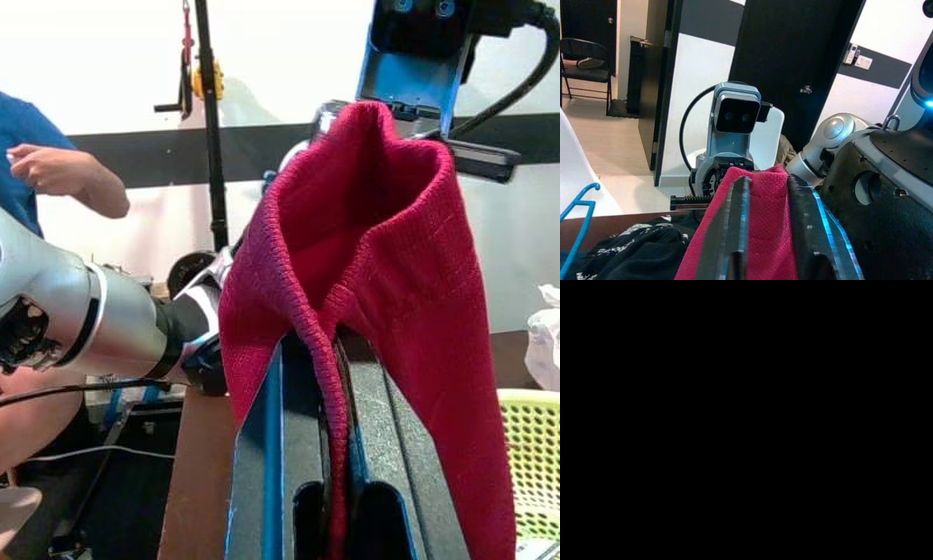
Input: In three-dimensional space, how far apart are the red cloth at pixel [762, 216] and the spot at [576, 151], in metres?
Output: 0.880
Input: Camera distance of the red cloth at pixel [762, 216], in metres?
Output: 0.099
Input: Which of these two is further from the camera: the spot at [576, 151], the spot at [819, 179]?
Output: spot at [576, 151]
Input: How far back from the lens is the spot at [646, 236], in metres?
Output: 0.321
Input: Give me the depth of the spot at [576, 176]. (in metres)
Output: 0.789
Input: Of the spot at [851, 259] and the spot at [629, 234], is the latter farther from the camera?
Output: yep
